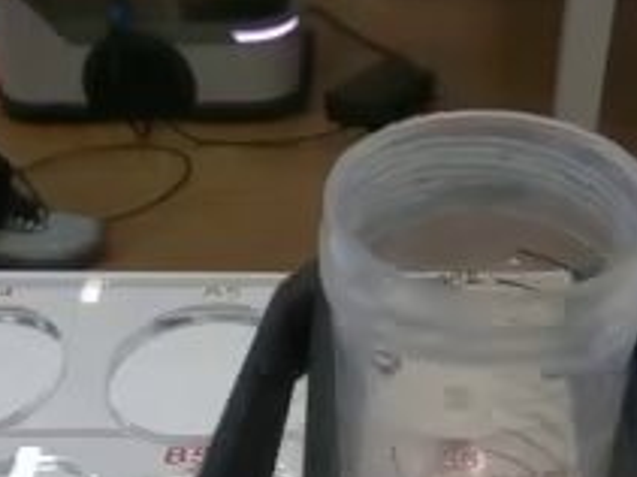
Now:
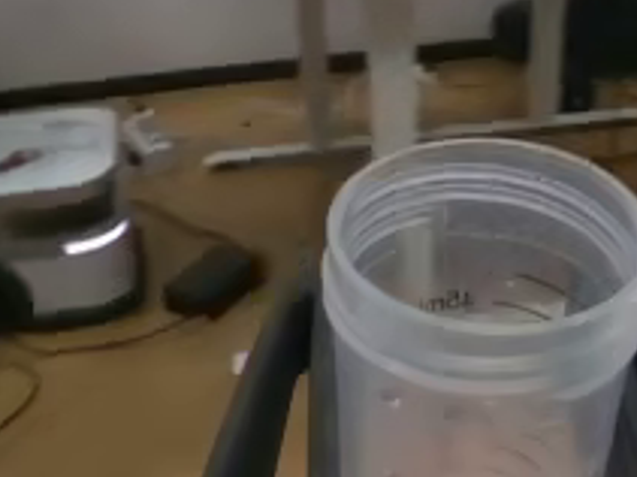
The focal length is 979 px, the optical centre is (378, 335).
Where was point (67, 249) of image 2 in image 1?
[237, 36]
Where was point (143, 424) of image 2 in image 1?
[288, 224]
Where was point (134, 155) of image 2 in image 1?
out of view
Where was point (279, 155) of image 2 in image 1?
out of view
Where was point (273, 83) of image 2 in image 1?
out of view
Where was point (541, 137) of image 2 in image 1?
out of view
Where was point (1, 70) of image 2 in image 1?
out of view
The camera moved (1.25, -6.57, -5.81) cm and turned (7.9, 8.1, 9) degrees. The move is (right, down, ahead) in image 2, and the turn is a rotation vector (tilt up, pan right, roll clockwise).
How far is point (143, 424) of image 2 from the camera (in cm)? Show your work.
Same point in image 1: (288, 224)
Lens distortion: small
With the camera's turn undone = (288, 224) rotated by (-7.9, -8.1, -9) degrees = (141, 385)
Parallax in y = 385 − 424 = -39 px
Pixels from centre = 385 − 335 = 50 px
Depth = (focal length × move down − pixels from centre × move ahead) / parallax = (979 × (-6.57) − 50 × (-5.81)) / (-39) = (-6432.03 − (-290.5)) / (-39) = -6141.53 / (-39) = 157.5 cm
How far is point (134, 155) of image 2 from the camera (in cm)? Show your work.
Same point in image 1: out of view, so can't triangulate
Depth ≈ 255.0 cm
